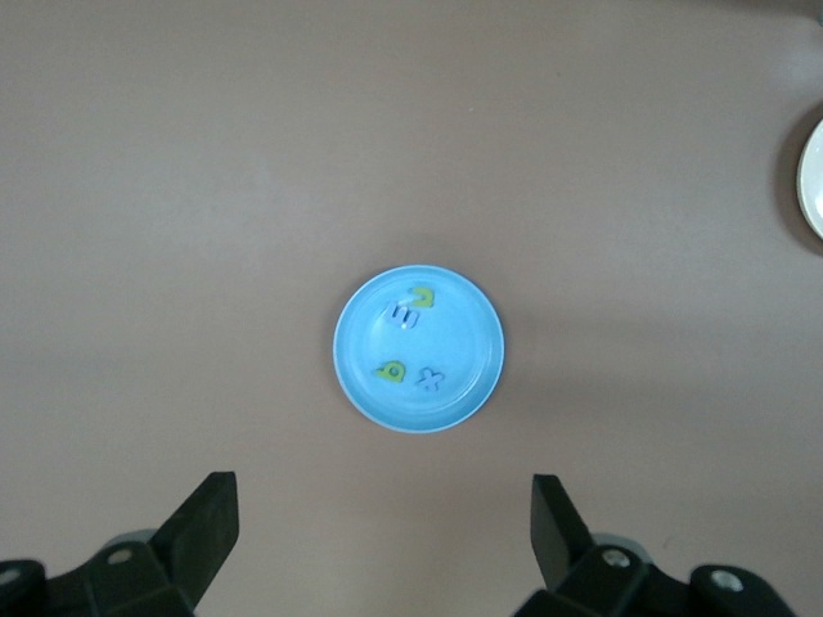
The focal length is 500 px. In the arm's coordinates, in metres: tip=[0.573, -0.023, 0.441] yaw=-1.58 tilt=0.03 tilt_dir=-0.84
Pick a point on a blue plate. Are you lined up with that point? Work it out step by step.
Blue plate: pixel (418, 334)
Where the gripper would land: (399, 341)
Error right in the image ≈ 0.023 m
Error up in the image ≈ 0.007 m
Image right, in the arm's axes = (cos(yaw), sin(yaw)) = (cos(-1.58), sin(-1.58)) = (-0.009, -1.000)
Image up, in the arm's axes = (-sin(yaw), cos(yaw)) = (1.000, -0.009)
Move = error right × image right + error up × image up = 0.023 × (-0.009, -1.000) + 0.007 × (1.000, -0.009) = (0.007, -0.023) m
New position = tip + move = (0.573, -0.023) + (0.007, -0.023) = (0.580, -0.046) m
Length of the move = √(0.007² + (-0.023)²) = 0.024 m
Lined up (within 0.02 m)? 0.024 ≥ 0.02, so no
